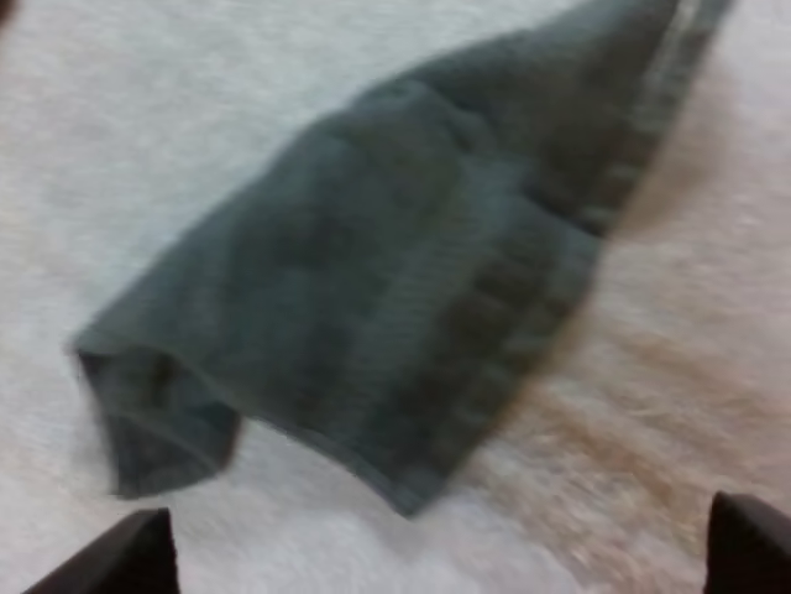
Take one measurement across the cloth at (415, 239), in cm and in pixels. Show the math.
Physical span ≈ 14.5 cm
Edge pixels: (311, 127), (532, 364)
Span in the image = sqrt((532 - 311)^2 + (364 - 127)^2) = 324 px
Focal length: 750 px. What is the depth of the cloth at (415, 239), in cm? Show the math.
Distance = focal length * physical span / span in the image = 750 * 14.5 / 324 = 33.6 cm
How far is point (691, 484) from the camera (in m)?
0.334
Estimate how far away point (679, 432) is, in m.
0.335
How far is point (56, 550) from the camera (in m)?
0.342
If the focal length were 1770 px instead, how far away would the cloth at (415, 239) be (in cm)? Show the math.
Distance = focal length * physical span / span in the image = 1770 * 14.5 / 324 = 79.2 cm
